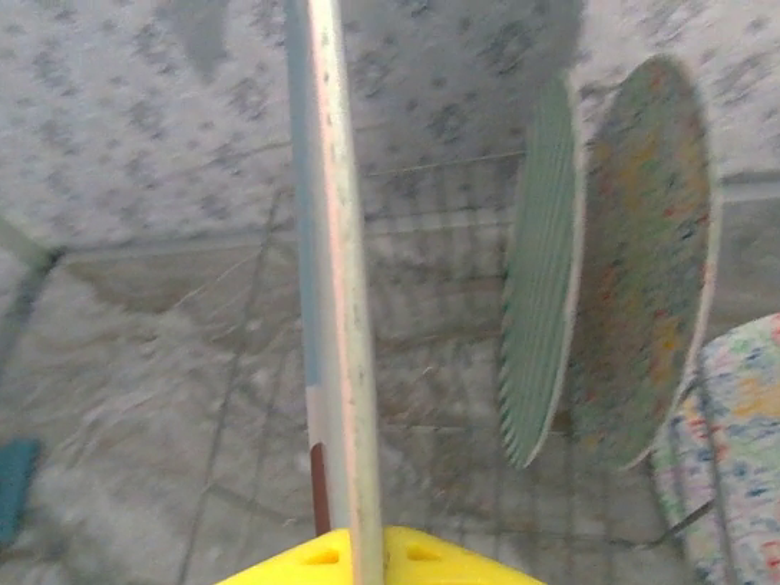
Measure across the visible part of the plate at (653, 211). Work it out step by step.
Physical span ≈ 22.6 cm
Edge pixels: (629, 465), (667, 58)
Span in the image = √((667 − 629)² + (465 − 58)²) = 409 px
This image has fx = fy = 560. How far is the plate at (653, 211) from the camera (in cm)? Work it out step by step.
Distance from the camera = focal length × physical span ÷ span in the image = 560 × 22.6 ÷ 409 = 30.9 cm
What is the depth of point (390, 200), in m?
0.609
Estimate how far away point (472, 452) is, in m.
0.466
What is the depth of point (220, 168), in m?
0.602
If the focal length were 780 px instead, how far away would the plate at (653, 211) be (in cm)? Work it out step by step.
Distance from the camera = focal length × physical span ÷ span in the image = 780 × 22.6 ÷ 409 = 43.1 cm
